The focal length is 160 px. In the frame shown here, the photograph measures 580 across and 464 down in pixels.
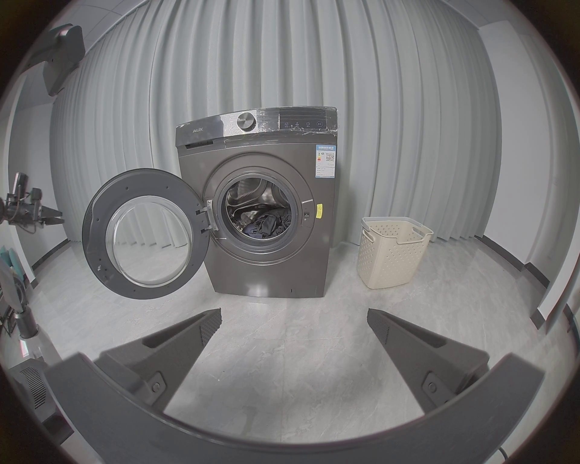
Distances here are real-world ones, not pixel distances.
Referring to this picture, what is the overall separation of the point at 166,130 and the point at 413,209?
2.082m

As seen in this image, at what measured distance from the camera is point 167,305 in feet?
2.292

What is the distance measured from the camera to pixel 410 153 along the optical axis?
0.917 meters

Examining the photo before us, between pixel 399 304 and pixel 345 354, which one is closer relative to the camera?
pixel 345 354

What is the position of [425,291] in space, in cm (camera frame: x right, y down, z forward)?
(82.7, 36.4, 73.6)

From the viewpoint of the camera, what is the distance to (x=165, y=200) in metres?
0.427

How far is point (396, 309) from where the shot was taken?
0.665m

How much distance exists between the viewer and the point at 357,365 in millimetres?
456

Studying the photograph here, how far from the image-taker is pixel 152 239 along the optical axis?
1.268 metres

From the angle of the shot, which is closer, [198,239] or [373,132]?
[198,239]

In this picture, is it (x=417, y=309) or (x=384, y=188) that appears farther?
(x=384, y=188)

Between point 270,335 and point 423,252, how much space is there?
912 mm

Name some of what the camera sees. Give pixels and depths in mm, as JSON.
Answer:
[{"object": "clothes", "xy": [263, 223], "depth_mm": 736}]

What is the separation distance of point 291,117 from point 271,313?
823 mm

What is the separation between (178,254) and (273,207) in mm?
991

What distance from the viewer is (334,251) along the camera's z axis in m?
1.198

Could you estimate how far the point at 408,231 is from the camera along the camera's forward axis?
2.859 ft

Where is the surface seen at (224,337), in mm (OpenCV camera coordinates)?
(-288, 470, 581)
